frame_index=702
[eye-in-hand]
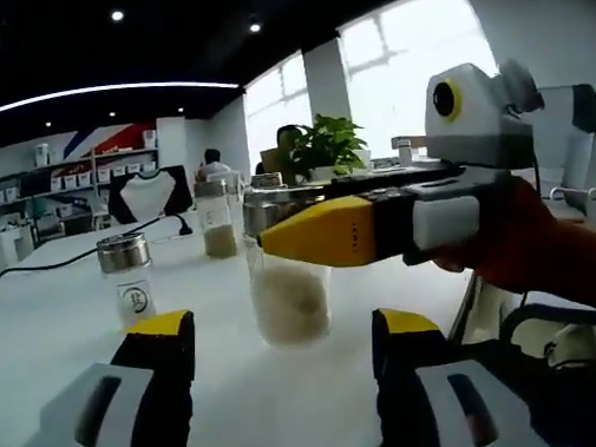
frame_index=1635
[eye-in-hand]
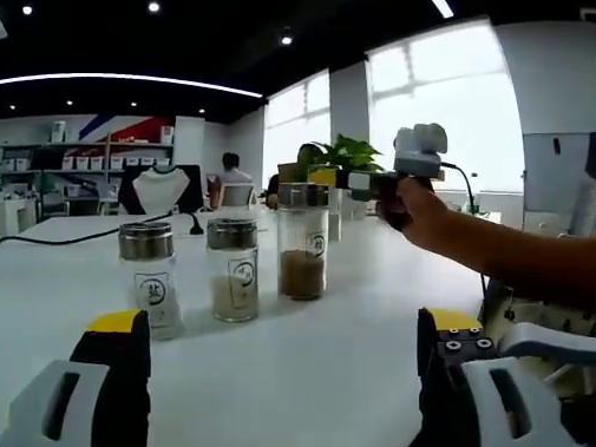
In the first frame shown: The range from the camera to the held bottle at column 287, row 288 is 12.2 centimetres.
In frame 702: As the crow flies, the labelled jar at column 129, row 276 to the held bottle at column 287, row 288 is 12.0 centimetres.
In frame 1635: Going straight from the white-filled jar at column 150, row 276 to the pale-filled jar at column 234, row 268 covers 7.0 centimetres.
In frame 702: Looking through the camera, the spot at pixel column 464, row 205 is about 8.5 centimetres away.
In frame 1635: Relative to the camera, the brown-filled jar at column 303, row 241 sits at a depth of 24.7 centimetres.
